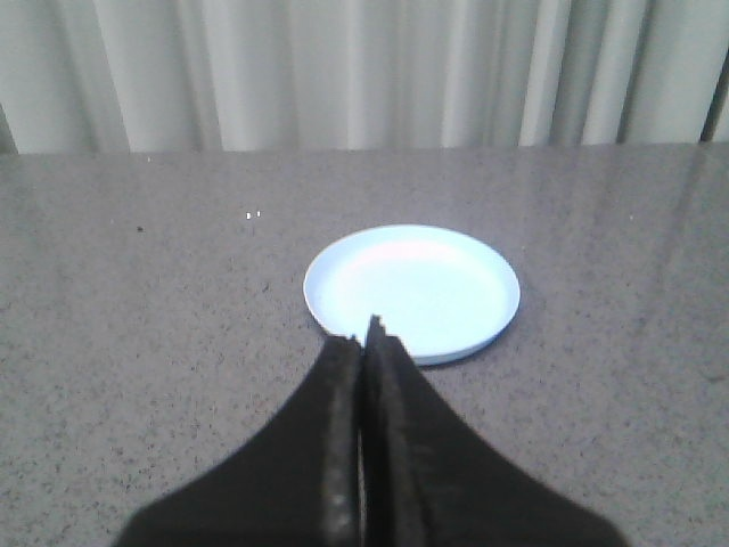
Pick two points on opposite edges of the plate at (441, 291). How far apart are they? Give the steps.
True size ~ 18.2 cm
Edge pixels: (317, 256), (508, 322)
Size in pixels = sqrt((508 - 317)**2 + (322 - 256)**2) = 202 px
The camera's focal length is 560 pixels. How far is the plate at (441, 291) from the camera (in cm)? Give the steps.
Distance = focal length * true size / size in pixels = 560 * 18.2 / 202 = 50.5 cm
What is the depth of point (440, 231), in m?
0.55
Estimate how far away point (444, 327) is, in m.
0.46
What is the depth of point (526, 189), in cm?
66.2
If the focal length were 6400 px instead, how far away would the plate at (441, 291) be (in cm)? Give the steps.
Distance = focal length * true size / size in pixels = 6400 * 18.2 / 202 = 576.6 cm
